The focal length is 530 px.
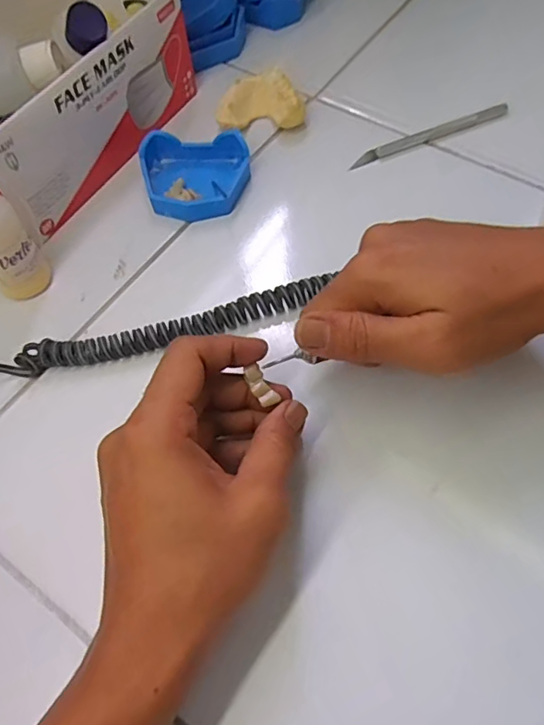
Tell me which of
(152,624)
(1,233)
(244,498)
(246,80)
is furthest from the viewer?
(246,80)

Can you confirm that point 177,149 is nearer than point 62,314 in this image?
No

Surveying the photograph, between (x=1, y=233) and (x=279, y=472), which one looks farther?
(x=1, y=233)

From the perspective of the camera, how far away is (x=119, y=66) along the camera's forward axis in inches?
14.39

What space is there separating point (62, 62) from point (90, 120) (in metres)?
0.039

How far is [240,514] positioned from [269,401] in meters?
0.073

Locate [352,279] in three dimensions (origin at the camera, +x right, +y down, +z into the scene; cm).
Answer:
(4.1, -4.2, 26.7)

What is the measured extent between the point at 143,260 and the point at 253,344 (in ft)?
0.465

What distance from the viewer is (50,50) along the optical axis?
340 millimetres

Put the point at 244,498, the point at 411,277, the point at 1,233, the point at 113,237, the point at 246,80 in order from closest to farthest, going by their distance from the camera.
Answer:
the point at 244,498
the point at 411,277
the point at 1,233
the point at 113,237
the point at 246,80

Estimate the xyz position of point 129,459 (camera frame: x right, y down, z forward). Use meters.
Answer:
(-0.061, 0.041, 0.225)

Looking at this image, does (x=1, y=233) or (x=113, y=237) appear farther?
(x=113, y=237)

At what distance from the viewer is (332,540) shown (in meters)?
0.274

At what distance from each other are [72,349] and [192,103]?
0.251 m

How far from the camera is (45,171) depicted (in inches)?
13.91

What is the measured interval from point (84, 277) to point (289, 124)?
0.199 m

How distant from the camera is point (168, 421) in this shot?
0.744ft

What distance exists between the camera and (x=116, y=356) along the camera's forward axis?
32.9 centimetres

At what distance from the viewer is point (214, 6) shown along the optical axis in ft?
1.450

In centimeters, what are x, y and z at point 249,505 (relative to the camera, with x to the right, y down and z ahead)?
(-1.0, 6.1, 22.5)

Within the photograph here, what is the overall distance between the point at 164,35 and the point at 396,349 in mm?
309

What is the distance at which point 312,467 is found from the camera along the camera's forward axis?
0.287 m

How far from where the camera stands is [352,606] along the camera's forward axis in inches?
10.28
